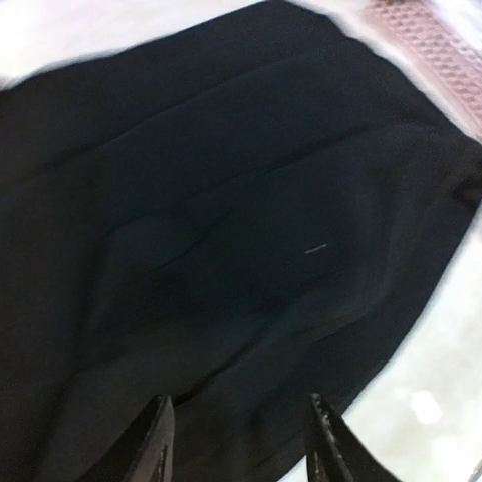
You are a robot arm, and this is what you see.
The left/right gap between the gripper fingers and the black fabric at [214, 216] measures 1.7 centimeters to the left.
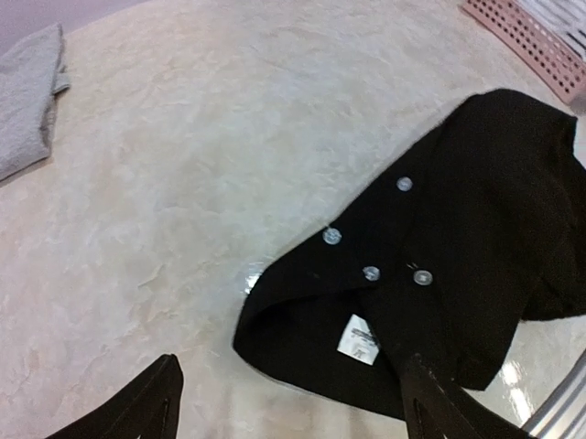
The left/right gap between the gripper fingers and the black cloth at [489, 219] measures 15.0 centimeters to the right.
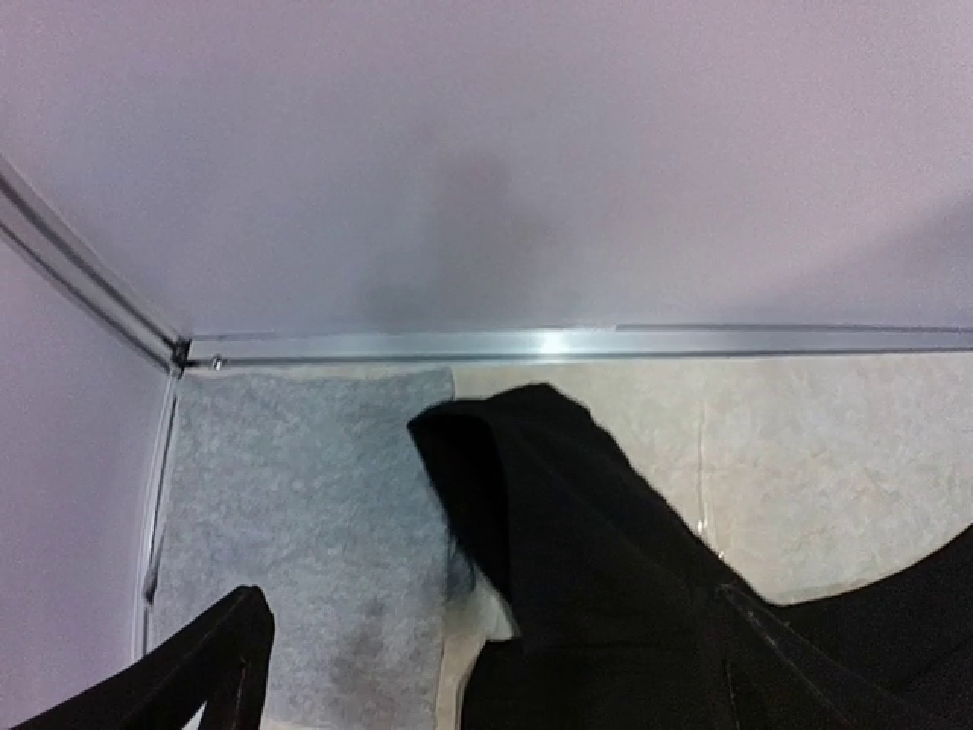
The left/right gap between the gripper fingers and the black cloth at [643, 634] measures 10.4 centimeters to the right.
